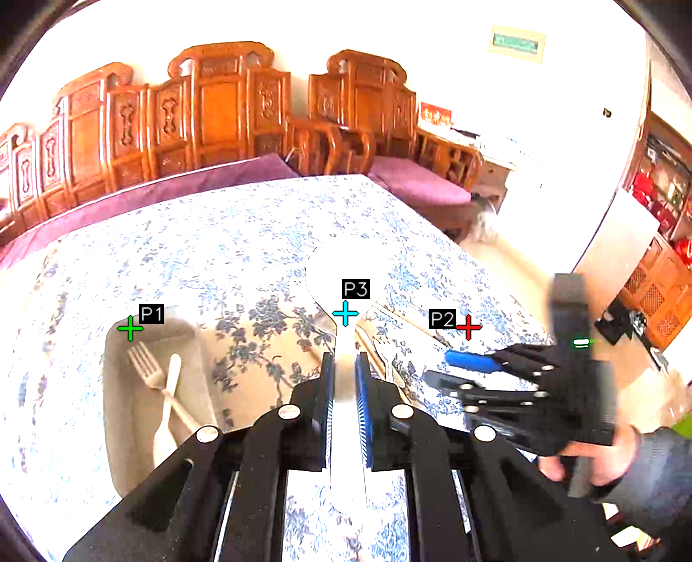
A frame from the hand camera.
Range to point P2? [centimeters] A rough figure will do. ~38 cm
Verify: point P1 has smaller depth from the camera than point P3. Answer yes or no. no
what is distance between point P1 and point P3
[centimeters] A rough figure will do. ~26 cm
